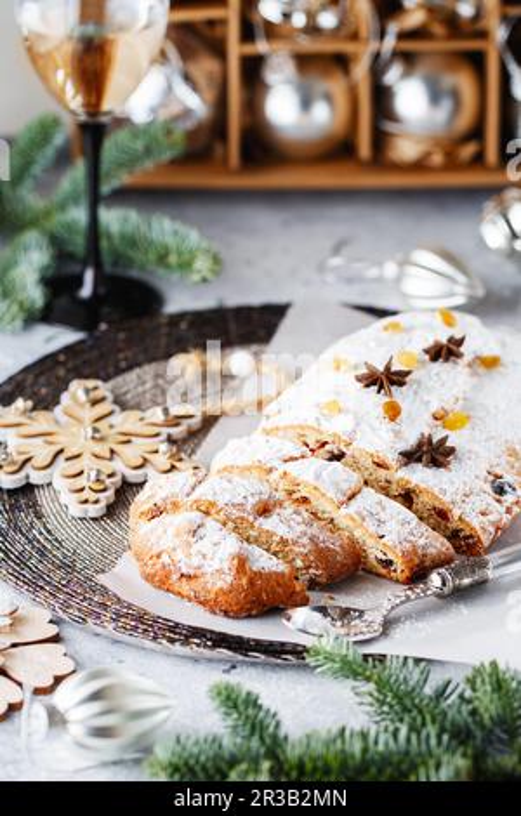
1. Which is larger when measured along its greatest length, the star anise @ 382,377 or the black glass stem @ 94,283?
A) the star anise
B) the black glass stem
B
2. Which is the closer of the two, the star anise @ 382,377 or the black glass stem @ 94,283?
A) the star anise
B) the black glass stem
A
